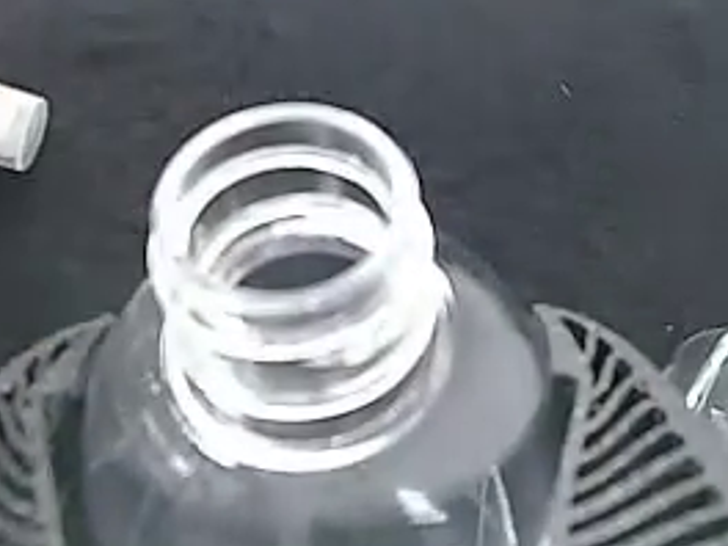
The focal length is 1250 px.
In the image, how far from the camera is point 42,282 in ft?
0.826

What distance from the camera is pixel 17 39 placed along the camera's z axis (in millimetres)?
285

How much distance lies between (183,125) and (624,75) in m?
0.108

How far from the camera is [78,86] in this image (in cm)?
28.0

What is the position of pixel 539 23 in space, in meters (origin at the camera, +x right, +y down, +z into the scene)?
(0.044, -0.062, 0.308)

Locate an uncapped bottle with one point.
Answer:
[293,233]

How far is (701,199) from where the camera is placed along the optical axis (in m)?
0.284

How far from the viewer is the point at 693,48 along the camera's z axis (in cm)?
30.9

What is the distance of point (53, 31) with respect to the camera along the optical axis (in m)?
0.287

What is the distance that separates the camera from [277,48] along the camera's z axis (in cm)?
29.3

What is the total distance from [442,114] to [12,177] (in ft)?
0.317

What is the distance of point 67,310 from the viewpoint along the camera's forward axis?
24.9 centimetres

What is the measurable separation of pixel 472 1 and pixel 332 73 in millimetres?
45

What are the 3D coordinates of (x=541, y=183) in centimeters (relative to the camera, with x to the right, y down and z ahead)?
(4.0, -2.0, 28.1)
